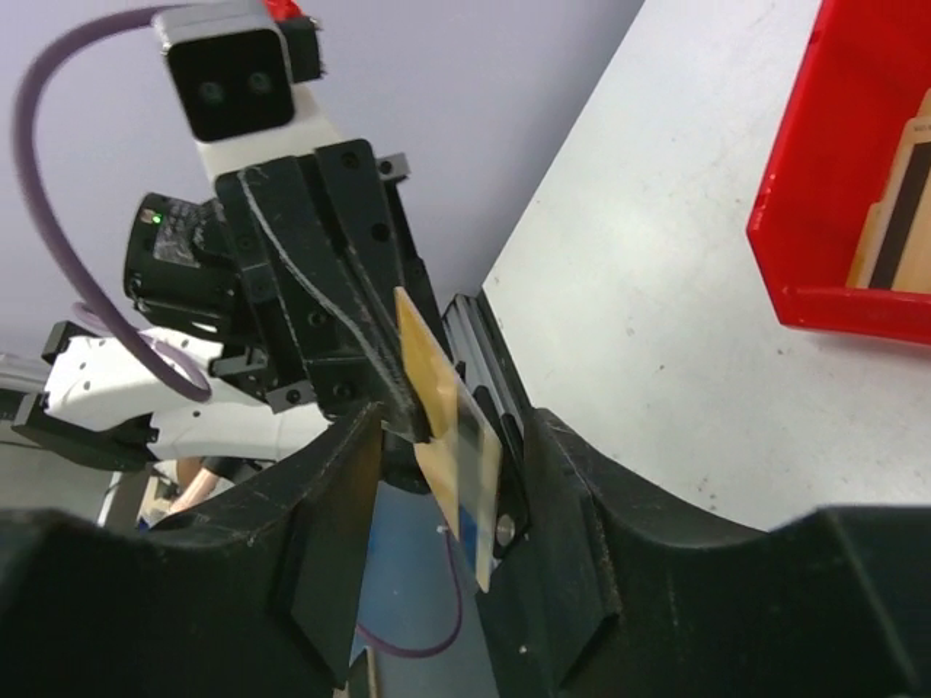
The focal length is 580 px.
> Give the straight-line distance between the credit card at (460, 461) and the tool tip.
14 mm
